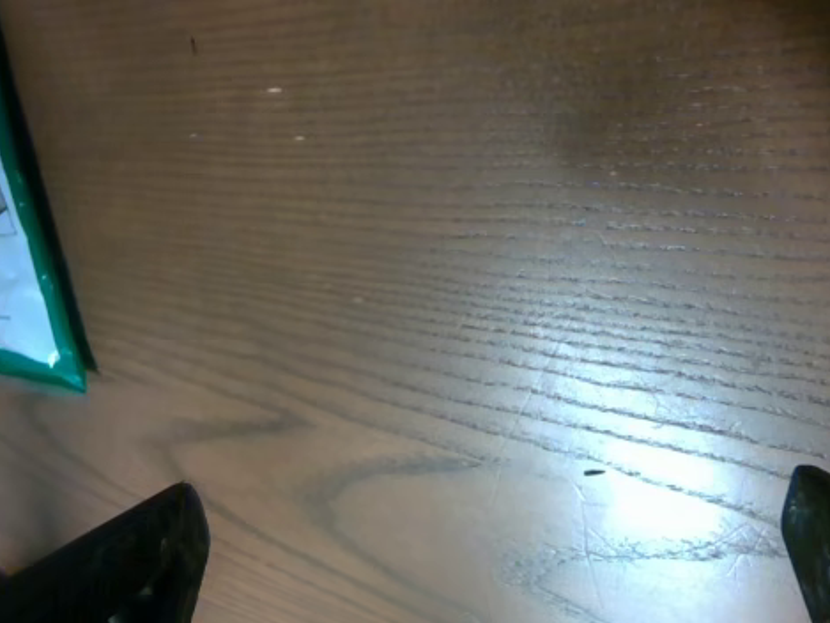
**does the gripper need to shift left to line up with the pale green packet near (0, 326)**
yes

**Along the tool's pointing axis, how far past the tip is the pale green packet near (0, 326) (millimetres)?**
180 mm

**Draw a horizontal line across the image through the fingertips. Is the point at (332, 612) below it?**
yes

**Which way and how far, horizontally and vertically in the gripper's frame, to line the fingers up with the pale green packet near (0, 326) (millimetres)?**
239 mm left, then 50 mm down

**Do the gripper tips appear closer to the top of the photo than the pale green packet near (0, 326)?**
no

